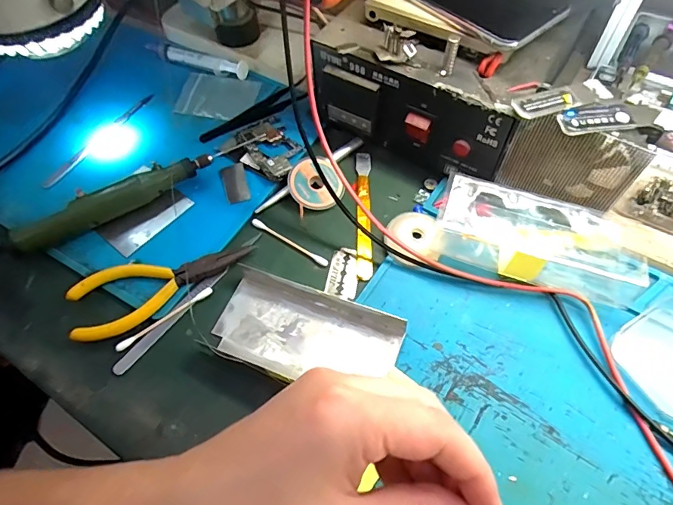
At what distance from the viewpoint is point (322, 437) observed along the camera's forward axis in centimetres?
15.4

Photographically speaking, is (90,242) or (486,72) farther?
(90,242)

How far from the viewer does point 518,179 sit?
321 mm

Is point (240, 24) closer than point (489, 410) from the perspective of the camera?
No

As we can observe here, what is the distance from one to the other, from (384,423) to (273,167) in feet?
0.826

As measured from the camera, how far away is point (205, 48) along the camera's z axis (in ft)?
1.388

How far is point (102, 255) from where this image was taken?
32.6cm

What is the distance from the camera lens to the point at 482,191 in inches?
11.86

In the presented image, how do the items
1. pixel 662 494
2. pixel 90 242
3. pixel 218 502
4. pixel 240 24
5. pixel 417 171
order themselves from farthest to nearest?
pixel 240 24
pixel 417 171
pixel 90 242
pixel 662 494
pixel 218 502

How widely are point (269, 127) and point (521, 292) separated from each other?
25.1cm

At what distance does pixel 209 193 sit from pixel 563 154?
26.6 cm

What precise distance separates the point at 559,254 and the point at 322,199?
174 mm

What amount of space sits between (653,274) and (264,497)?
0.296 meters

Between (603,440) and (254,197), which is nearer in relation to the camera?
(603,440)

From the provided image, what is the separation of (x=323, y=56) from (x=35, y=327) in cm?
28.2

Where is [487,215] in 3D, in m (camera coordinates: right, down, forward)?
(0.102, -0.025, 0.290)

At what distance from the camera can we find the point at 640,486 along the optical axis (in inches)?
9.30

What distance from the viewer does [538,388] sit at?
266mm

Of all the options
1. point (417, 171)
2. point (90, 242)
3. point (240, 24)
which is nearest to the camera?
point (90, 242)

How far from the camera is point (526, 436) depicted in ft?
0.828

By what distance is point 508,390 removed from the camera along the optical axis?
26.6 cm

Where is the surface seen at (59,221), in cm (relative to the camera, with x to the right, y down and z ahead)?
(-20.6, -2.3, 32.4)

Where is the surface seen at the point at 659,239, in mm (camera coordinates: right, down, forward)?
(244, -10, 322)
